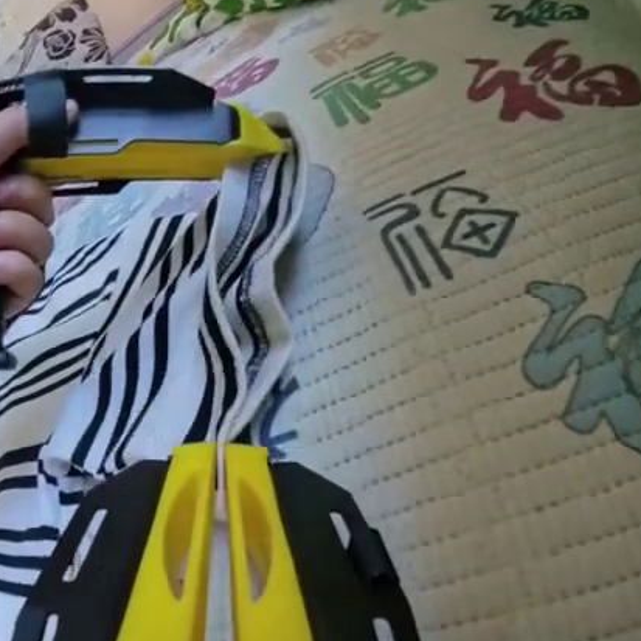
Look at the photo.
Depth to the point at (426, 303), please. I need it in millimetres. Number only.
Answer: 201
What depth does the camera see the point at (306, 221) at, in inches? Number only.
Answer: 10.9
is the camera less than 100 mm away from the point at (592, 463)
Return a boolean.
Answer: false
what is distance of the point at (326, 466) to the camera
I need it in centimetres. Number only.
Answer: 17.1
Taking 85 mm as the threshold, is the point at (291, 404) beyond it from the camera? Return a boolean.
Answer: true
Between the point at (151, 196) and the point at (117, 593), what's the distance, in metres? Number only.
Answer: 0.428
